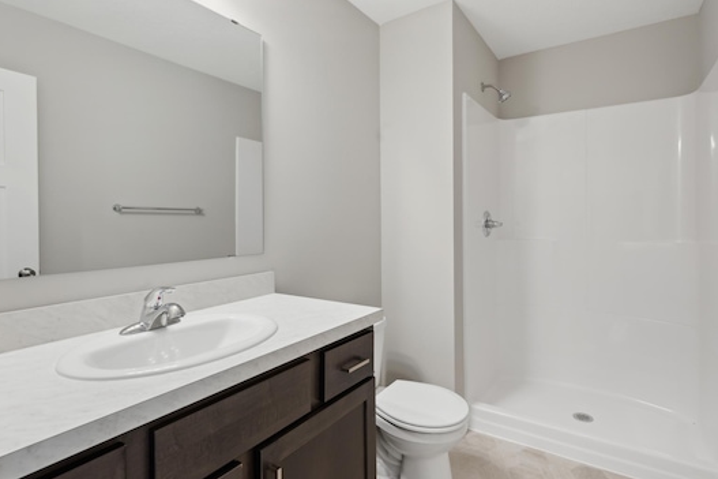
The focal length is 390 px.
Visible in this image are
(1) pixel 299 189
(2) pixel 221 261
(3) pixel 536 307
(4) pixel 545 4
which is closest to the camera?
(2) pixel 221 261

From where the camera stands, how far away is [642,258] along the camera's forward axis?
92.2 inches

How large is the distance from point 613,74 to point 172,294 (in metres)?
2.84

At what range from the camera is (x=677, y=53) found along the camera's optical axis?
223 cm

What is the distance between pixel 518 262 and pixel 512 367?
75 cm

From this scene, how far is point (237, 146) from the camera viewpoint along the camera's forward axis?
149cm

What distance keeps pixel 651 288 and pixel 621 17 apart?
1.66 metres

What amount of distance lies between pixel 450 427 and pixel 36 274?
1446 millimetres

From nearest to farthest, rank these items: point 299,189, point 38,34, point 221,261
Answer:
point 38,34
point 221,261
point 299,189

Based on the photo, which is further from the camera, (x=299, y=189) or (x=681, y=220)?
(x=681, y=220)

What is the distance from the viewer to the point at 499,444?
6.91 feet

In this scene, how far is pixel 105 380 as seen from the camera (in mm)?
761

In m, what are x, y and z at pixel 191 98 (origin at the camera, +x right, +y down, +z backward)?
(-0.58, -0.49, -1.34)

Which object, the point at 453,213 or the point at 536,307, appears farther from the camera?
the point at 536,307

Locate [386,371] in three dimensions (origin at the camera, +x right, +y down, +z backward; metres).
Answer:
(0.17, 0.79, -2.36)

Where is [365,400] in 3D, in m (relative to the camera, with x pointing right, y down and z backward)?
(0.02, 0.49, -1.22)

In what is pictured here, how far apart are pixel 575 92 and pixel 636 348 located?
1720mm

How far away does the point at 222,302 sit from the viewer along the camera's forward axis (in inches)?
55.5

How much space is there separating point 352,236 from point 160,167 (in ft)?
3.44

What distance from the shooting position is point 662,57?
2277 mm

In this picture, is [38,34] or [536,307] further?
[536,307]

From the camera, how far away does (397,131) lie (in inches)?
88.5

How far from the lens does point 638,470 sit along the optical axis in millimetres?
1783
